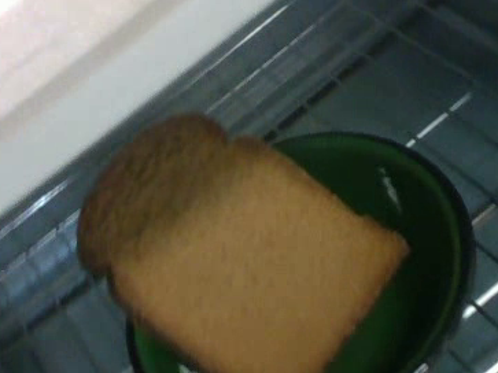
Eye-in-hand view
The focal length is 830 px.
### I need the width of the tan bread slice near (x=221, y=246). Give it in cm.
roughly 13.1 centimeters

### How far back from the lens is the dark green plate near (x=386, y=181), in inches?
Approximately 15.1 inches.

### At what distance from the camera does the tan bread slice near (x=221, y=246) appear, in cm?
It's 37.6 centimeters away.

